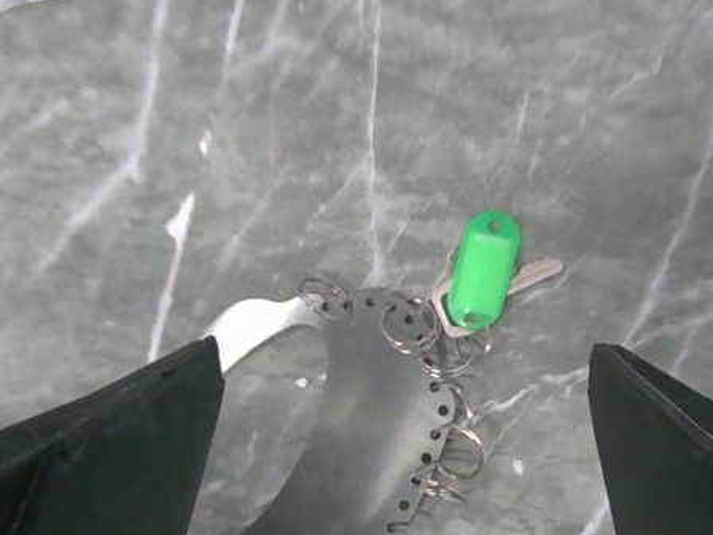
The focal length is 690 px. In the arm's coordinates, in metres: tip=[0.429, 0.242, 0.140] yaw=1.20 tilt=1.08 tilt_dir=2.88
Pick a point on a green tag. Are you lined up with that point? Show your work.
Green tag: pixel (487, 255)
Spot straight below the gripper: (487, 382)
Error right in the picture ≈ 0.001 m
Error up in the picture ≈ 0.049 m
Picture right, in the arm's axes = (cos(yaw), sin(yaw)) = (cos(1.20), sin(1.20)) = (0.362, 0.932)
Picture up, in the arm's axes = (-sin(yaw), cos(yaw)) = (-0.932, 0.362)
Move = error right × picture right + error up × picture up = 0.001 × (0.362, 0.932) + 0.049 × (-0.932, 0.362) = (-0.045, 0.019) m
New position = tip + move = (0.429, 0.242) + (-0.045, 0.019) = (0.384, 0.261) m
Distance to move = √((-0.045)² + 0.019²) = 0.049 m
Lined up (within 0.02 m)? 0.049 ≥ 0.02, so no
